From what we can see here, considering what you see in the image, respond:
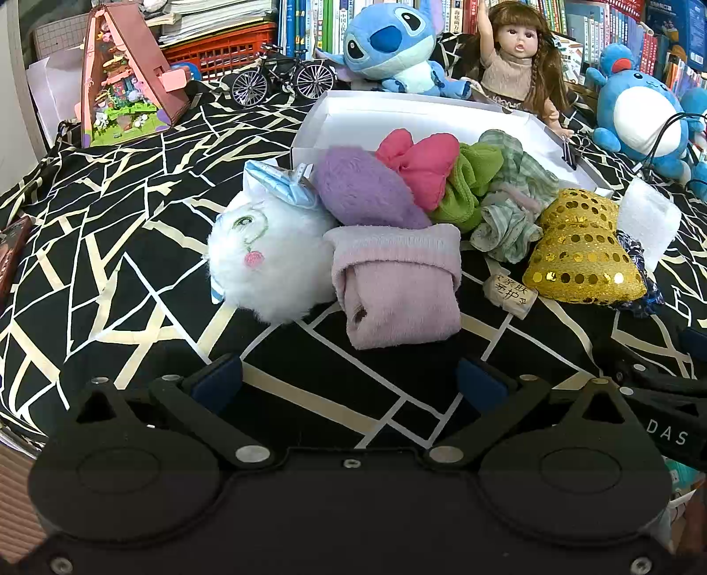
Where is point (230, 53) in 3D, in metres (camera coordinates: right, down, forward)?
(-0.213, -0.400, 0.455)

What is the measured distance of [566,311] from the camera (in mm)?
179

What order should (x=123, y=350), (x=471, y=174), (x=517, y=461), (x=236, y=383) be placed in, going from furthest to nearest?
1. (x=471, y=174)
2. (x=123, y=350)
3. (x=236, y=383)
4. (x=517, y=461)

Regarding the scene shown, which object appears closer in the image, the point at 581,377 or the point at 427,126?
the point at 581,377

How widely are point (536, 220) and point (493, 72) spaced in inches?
16.09

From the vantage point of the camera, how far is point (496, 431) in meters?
0.063

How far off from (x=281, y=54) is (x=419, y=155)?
1.499 feet

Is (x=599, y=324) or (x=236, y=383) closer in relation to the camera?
(x=236, y=383)

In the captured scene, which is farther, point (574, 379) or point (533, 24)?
point (533, 24)

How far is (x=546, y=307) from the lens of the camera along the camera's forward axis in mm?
182

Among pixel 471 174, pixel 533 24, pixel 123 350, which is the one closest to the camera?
pixel 123 350

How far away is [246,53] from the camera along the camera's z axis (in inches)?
18.08

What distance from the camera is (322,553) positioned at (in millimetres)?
35

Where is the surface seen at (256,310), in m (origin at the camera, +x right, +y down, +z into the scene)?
(-0.047, 0.015, 0.157)

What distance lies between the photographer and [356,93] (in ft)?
1.319

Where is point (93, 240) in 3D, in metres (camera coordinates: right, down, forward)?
(-0.227, -0.034, 0.223)

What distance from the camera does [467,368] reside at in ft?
0.403

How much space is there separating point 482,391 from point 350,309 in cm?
6.6

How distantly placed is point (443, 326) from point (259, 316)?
3.49 inches

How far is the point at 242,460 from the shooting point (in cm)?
5.5

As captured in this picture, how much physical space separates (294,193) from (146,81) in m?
0.418

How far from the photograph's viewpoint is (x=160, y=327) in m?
0.167

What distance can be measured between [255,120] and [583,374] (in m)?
0.469
